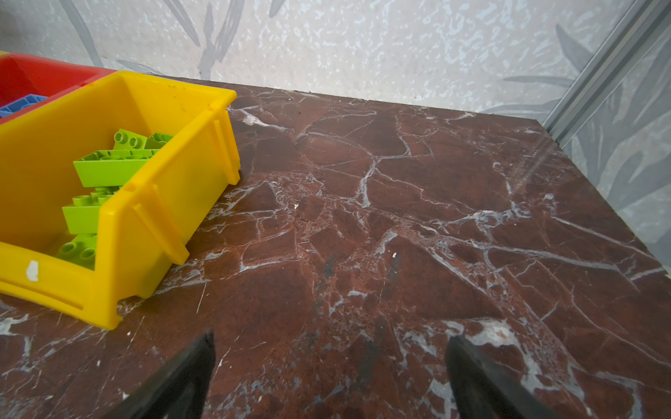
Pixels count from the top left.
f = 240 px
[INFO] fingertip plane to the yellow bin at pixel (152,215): 6.8 centimeters
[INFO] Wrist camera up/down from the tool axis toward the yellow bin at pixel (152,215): up
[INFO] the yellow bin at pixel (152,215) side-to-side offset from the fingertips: 10.5 centimeters left
